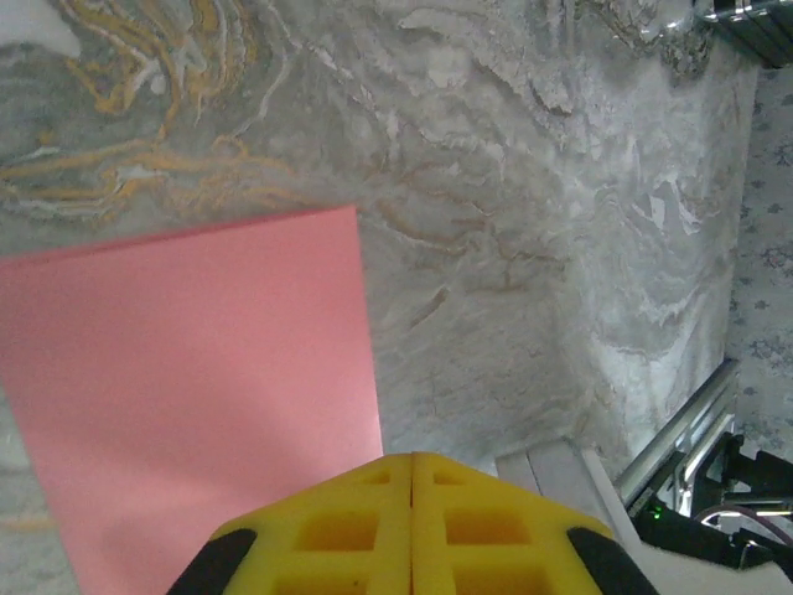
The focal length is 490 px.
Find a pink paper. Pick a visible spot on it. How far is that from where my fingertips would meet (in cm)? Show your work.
Where the fingertips would meet: pixel (409, 481), depth ≈ 9.3 cm
Pink paper: pixel (188, 377), depth ≈ 13.5 cm
Forward = object depth - fingertip depth = 13.5 - 9.3 = 4.2 cm
Right of the fingertips ≈ -6.1 cm
Down from the fingertips ≈ -1.3 cm
Total distance = √(forward² + right² + down²) = √(4.2² + (-6.1)² + (-1.3)²) = 7.5 cm
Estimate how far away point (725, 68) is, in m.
0.398
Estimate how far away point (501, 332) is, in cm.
23.6
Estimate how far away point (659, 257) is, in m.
0.365
